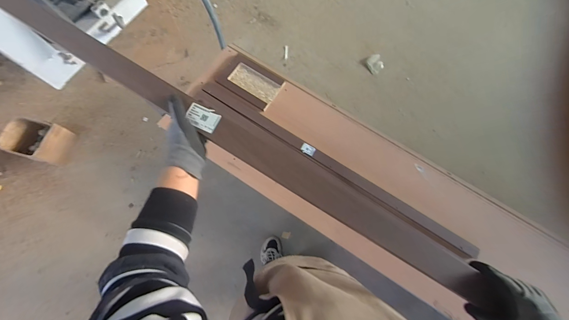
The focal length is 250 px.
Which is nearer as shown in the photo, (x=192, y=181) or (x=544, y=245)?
(x=192, y=181)

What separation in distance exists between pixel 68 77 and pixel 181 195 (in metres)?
1.435

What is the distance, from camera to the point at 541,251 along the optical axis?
108.5 centimetres

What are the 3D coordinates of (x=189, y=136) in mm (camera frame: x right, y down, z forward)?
(-166, -41, 431)

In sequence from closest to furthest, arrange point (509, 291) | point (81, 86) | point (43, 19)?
point (509, 291), point (43, 19), point (81, 86)

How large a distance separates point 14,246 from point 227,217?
1051 mm

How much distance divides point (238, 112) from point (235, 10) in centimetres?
87.7

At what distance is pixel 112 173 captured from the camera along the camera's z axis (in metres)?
1.358

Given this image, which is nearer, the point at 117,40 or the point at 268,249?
the point at 268,249

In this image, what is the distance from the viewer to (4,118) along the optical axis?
143.5 centimetres

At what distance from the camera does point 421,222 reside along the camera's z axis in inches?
42.29

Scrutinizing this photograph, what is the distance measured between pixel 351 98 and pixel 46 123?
5.685 feet

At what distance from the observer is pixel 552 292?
43.31 inches

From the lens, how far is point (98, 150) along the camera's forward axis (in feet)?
4.498

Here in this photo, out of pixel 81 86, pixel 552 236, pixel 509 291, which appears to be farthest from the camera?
pixel 81 86

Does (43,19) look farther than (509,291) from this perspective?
Yes

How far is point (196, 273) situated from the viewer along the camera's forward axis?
1214 millimetres

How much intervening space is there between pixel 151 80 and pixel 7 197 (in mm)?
1496

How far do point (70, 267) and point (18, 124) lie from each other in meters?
0.777

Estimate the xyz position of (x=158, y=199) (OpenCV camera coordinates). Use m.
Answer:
(-0.188, 0.058, 0.369)

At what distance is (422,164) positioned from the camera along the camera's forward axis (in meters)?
1.157

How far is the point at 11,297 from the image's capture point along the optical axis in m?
1.187

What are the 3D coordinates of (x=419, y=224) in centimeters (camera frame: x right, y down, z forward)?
(58.7, 28.0, 107.7)
